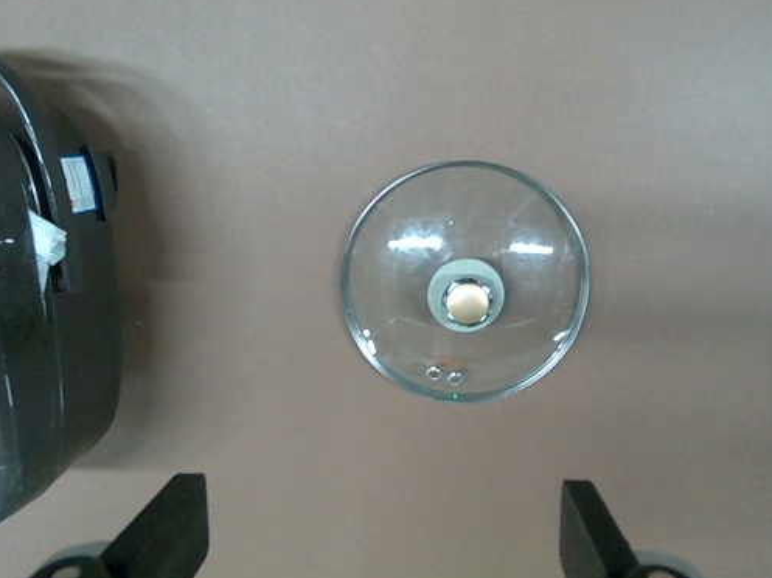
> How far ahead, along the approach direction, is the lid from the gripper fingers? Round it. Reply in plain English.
Approx. 37 centimetres.
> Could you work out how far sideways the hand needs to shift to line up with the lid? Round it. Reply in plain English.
Looks like 5 centimetres right.
